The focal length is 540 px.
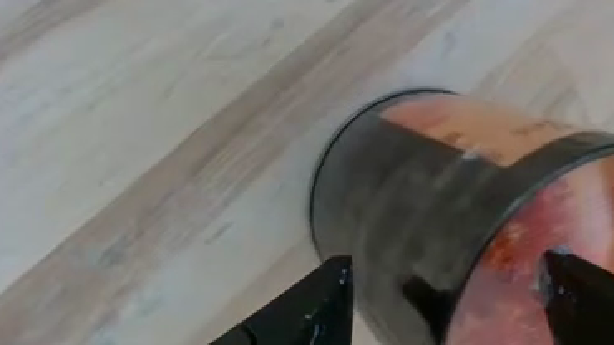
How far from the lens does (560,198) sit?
10.5 centimetres

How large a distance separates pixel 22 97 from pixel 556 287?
0.135 metres

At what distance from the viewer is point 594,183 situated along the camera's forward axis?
105 millimetres

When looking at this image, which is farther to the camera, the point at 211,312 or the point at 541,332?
the point at 211,312

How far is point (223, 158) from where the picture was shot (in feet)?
0.536

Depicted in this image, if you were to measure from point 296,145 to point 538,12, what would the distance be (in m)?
0.096

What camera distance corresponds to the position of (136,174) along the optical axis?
0.159 meters

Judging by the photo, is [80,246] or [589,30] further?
[589,30]

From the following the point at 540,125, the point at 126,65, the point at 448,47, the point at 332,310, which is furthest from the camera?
the point at 448,47

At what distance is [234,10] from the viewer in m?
0.154

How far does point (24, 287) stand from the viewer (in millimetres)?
159

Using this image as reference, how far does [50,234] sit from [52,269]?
0.033ft

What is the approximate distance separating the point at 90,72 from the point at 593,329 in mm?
133

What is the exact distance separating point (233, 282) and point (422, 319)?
89 millimetres

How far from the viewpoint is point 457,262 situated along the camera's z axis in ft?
0.299

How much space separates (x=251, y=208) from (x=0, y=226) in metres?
0.065

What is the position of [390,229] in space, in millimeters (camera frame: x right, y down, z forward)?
(18, 12, 115)

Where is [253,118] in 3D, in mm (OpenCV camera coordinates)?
(-15, -16, 163)

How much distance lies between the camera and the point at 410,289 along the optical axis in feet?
0.336

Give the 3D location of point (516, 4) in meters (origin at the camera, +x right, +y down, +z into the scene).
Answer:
(0.071, -0.057, 0.174)

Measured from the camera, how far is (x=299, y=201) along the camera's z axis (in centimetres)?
17.2

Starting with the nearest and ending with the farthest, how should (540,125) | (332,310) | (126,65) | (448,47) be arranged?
(332,310)
(540,125)
(126,65)
(448,47)
